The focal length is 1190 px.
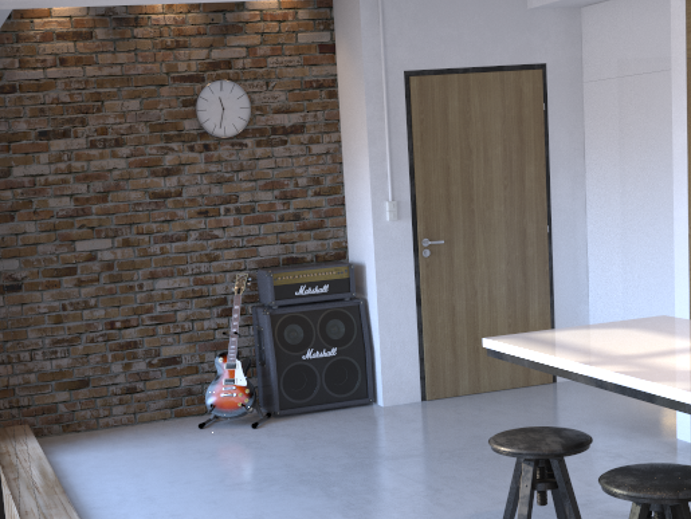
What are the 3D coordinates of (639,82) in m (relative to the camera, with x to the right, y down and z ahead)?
(1.79, -1.07, 7.52)

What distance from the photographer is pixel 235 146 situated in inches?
305

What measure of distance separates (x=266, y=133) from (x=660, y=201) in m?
2.51

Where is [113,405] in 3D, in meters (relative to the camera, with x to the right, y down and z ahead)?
(-1.50, 0.94, 7.57)

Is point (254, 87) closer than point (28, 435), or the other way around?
point (28, 435)

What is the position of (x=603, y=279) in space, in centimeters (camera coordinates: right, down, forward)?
(171, 14, 805)

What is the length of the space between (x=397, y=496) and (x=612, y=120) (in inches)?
129

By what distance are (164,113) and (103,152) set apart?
46 centimetres

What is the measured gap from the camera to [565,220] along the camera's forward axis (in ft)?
26.7

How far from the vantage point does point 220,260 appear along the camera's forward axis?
7766 millimetres

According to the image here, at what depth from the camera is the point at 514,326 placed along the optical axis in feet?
26.3

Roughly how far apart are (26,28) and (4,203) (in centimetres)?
106

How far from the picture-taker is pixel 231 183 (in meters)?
7.77

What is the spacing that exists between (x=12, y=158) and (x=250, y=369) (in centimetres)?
204

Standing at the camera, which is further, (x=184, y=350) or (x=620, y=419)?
(x=184, y=350)

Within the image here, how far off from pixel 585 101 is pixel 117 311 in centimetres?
338

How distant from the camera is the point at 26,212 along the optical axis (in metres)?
7.31

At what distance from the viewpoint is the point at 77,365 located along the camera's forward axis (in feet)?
24.5

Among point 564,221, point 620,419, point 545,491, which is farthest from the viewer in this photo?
point 564,221

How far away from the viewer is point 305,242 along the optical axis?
797 cm

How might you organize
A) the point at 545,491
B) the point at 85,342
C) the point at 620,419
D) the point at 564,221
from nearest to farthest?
the point at 545,491
the point at 620,419
the point at 85,342
the point at 564,221

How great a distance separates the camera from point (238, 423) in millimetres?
7510

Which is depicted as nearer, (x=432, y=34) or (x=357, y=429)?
(x=357, y=429)
